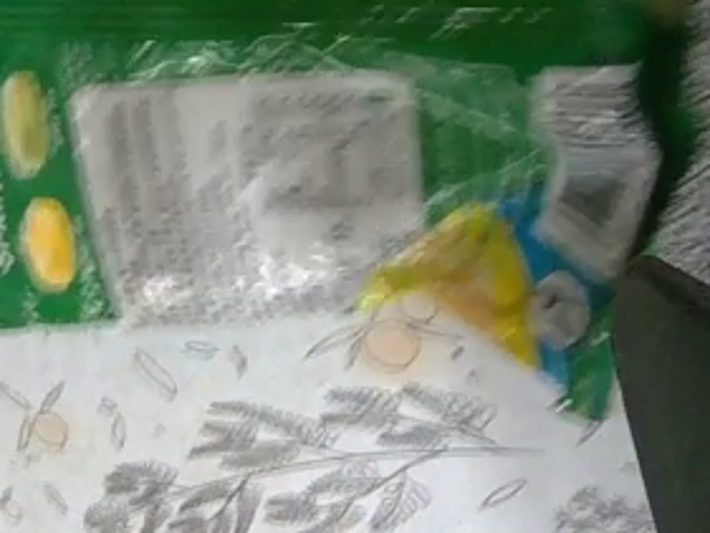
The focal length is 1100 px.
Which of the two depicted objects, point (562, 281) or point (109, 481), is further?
point (109, 481)

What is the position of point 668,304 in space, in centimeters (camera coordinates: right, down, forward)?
(3.6, 0.4, 13.0)

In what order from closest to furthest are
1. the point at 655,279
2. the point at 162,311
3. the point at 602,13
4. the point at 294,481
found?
the point at 655,279 → the point at 602,13 → the point at 162,311 → the point at 294,481

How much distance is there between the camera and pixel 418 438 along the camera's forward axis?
23.2cm

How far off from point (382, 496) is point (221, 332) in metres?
0.05

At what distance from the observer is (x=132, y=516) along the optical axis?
0.26 meters

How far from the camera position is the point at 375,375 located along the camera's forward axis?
0.751 feet

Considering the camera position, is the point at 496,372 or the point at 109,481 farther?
the point at 109,481

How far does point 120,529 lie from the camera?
0.869 feet

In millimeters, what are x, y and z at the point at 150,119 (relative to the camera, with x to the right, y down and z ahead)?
(-36, -26, 187)

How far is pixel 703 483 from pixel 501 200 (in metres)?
0.07

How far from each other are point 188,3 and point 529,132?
0.194ft

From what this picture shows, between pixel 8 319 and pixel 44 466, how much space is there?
0.201ft

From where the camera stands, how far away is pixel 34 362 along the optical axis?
0.831 ft

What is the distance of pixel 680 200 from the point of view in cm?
19.6

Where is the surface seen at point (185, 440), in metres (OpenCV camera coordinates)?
(-0.038, 0.039, 0.249)

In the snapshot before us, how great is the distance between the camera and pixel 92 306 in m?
0.21

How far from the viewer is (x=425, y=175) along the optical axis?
181mm

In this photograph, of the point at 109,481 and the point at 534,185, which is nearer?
the point at 534,185

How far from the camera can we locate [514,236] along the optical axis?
0.18m

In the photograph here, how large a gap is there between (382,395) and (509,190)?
0.220 feet

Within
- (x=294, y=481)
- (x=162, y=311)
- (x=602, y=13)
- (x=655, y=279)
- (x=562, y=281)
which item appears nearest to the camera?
(x=655, y=279)
